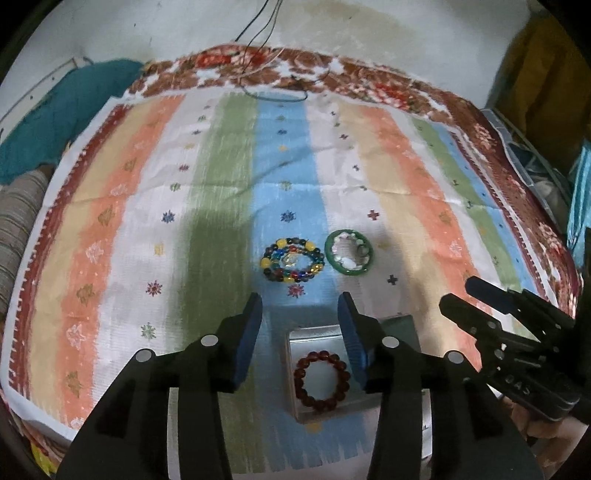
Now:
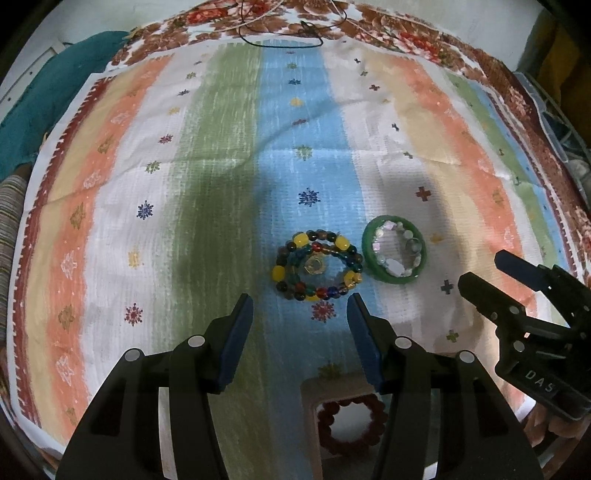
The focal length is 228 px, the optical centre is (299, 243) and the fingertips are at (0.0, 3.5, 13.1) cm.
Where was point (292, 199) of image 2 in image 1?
[276, 217]
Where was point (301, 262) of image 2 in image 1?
[281, 257]
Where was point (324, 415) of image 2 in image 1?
[297, 369]
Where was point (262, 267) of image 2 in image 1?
[254, 259]
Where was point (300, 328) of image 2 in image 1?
[279, 301]
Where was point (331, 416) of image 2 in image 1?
[303, 370]
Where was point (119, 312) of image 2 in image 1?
[141, 287]
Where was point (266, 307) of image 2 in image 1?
[255, 285]
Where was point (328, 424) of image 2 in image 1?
[301, 376]
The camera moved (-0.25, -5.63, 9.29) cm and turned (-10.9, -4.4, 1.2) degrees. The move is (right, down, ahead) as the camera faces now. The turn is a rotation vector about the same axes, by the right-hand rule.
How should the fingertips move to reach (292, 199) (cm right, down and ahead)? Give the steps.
In image 1: (276, 217)
Lens distortion: small
Without the rotation = (276, 217) rotated by (10.9, 4.4, -1.2) degrees = (292, 172)
Parallax in y = 172 − 199 = -27 px
Pixels from centre = 172 − 243 = -71 px
Depth = (focal length × move down − pixels from centre × move ahead) ÷ parallax = (228 × (-5.63) − (-71) × 9.29) ÷ (-27) = (-1283.64 − (-659.59)) ÷ (-27) = -624.05 ÷ (-27) = 23.1 cm
Right of the camera = (x − centre x) × depth ÷ focal length = (292 − 299) × 23.1 ÷ 228 = -0.7 cm
Down from the camera = (y − centre y) × depth ÷ focal length = (199 − 243) × 23.1 ÷ 228 = -4.5 cm
Offset = (right, down, depth) − fingertips = (-0.7, -4.5, 23.1) − (0.0, 3.5, 13.1) = (-0.7, -8.0, 10.0) cm
Would the fingertips close on that exact spot? no
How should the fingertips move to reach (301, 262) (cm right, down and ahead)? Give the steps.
In image 1: (281, 257)
Lens distortion: small
Without the rotation = (281, 257) rotated by (10.9, 4.4, -1.2) degrees = (298, 214)
Parallax in y = 214 − 262 = -48 px
Pixels from centre = 214 − 243 = -29 px
Depth = (focal length × move down − pixels from centre × move ahead) ÷ parallax = (228 × (-5.63) − (-29) × 9.29) ÷ (-48) = (-1283.64 − (-269.41)) ÷ (-48) = -1014.23 ÷ (-48) = 21.1 cm
Right of the camera = (x − centre x) × depth ÷ focal length = (301 − 299) × 21.1 ÷ 228 = 0.2 cm
Down from the camera = (y − centre y) × depth ÷ focal length = (262 − 243) × 21.1 ÷ 228 = 1.8 cm
Offset = (right, down, depth) − fingertips = (0.2, 1.8, 21.1) − (0.0, 3.5, 13.1) = (0.2, -1.7, 8.0) cm
Would the fingertips close on that exact spot? no
